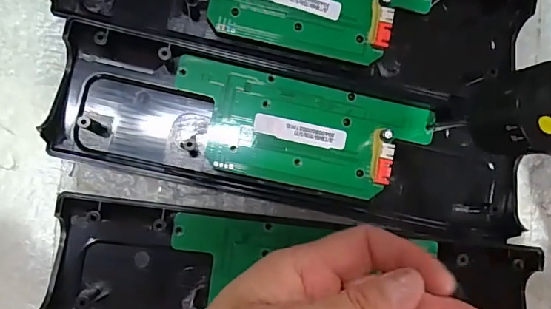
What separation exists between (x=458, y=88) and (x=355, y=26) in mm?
68

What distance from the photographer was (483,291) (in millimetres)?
249

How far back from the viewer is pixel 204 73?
231mm

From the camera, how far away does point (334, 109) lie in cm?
24.2

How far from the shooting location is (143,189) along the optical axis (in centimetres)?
23.8

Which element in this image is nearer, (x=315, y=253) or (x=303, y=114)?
(x=315, y=253)

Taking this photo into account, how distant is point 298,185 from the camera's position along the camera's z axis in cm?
23.9

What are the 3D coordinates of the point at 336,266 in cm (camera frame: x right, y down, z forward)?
(2.4, 4.4, 17.9)

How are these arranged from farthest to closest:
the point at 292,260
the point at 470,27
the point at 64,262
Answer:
the point at 470,27
the point at 64,262
the point at 292,260

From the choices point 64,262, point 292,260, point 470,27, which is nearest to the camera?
point 292,260

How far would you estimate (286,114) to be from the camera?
239 mm

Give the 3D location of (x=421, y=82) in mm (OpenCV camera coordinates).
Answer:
(82, -41, 254)

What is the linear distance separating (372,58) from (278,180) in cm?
8.3

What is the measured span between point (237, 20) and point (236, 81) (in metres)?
0.033

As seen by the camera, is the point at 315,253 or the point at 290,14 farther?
the point at 290,14

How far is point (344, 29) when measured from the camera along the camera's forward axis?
9.56 inches

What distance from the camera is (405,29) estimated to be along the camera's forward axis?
0.842 ft

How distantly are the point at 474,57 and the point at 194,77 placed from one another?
0.157m

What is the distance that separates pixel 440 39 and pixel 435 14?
15 millimetres

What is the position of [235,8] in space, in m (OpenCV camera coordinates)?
(-0.021, -0.076, 0.236)

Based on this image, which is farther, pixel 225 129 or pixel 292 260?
pixel 225 129

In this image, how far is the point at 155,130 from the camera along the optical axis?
0.769ft

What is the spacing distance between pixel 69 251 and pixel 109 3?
12.9cm
